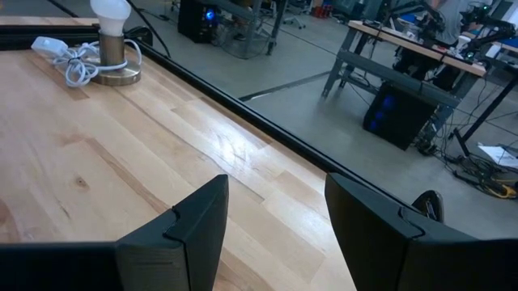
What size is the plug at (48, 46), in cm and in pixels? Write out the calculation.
Actual span ~ 5.8 cm
Edge pixels: (32, 43), (65, 51)
Span in pixels = sqrt((65 - 32)**2 + (51 - 43)**2) = 34 px
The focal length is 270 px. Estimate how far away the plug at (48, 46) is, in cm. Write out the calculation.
Depth = focal length * actual span / span in pixels = 270 * 5.8 / 34 = 46.1 cm
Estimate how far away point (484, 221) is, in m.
1.903
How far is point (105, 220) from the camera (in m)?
0.260
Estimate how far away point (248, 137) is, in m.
0.443
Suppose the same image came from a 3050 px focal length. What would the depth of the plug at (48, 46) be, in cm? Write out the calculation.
Depth = focal length * actual span / span in pixels = 3050 * 5.8 / 34 = 520.3 cm
